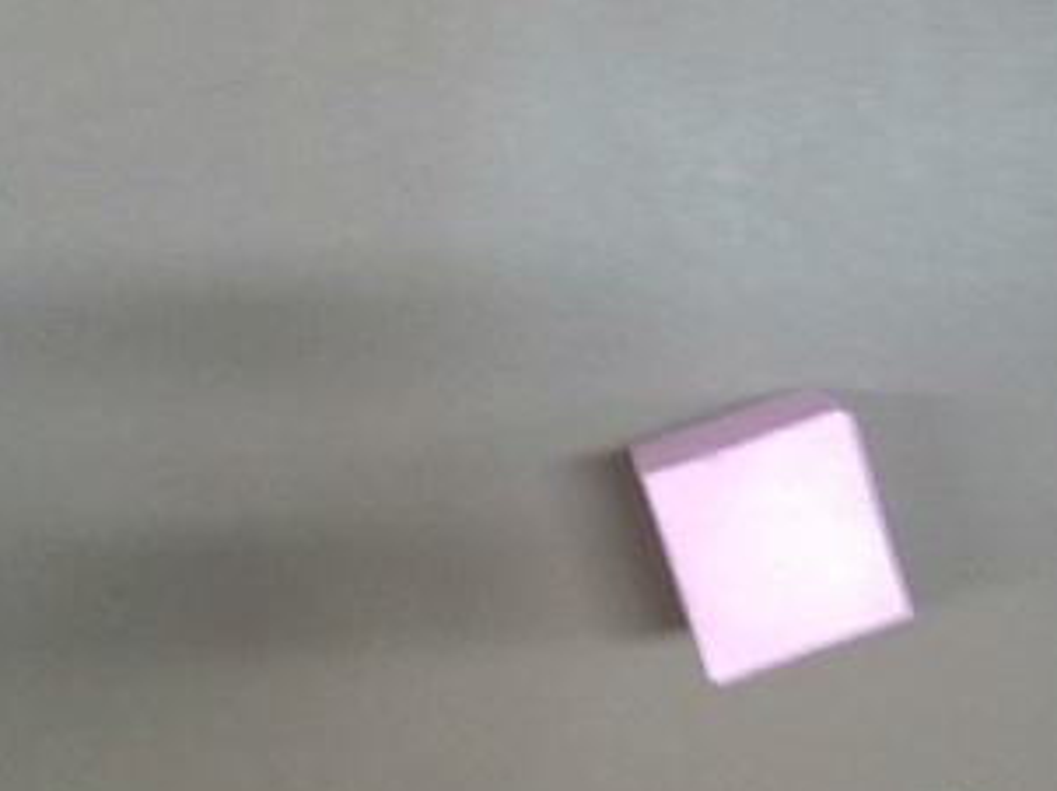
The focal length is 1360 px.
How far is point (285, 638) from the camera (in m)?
0.43
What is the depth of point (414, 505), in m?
0.43
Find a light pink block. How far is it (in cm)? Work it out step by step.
Location: (764, 498)
Edge pixels: (673, 566), (878, 496)
Span in the image = √((878 − 673)² + (566 − 496)²) = 217 px
Physical span ≈ 6.1 cm
Distance from the camera = focal length × physical span / span in the image = 1360 × 6.1 / 217 = 38.2 cm
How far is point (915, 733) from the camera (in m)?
0.45
